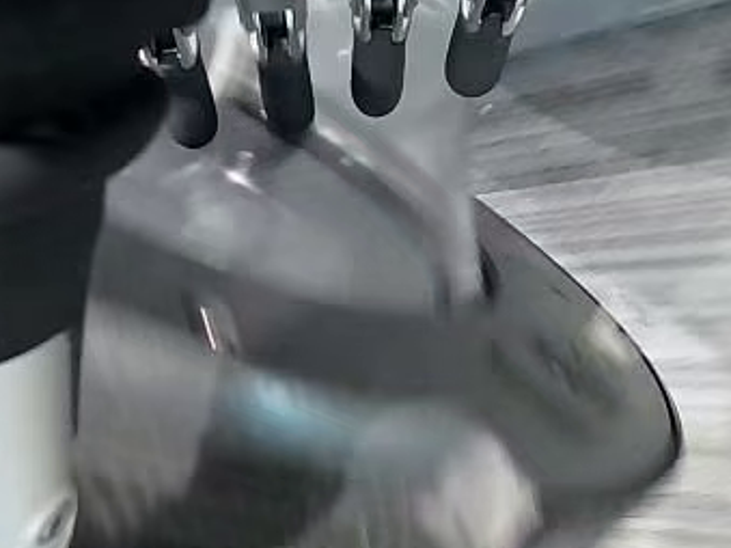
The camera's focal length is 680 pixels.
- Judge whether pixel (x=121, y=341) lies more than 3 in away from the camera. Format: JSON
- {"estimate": true}
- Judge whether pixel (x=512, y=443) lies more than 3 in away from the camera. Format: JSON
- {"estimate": true}
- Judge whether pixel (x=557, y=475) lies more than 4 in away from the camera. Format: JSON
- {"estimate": true}
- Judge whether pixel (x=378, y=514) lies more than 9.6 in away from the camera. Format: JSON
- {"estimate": false}
